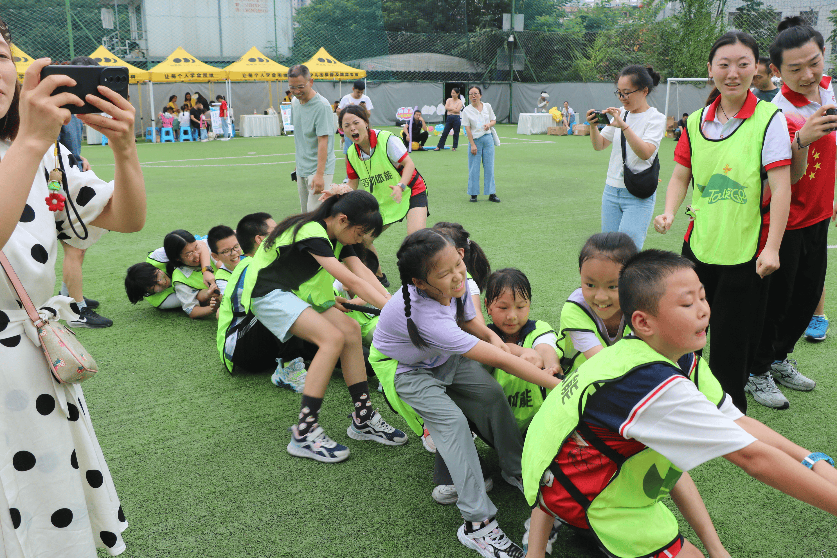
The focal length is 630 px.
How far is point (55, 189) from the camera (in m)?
1.414
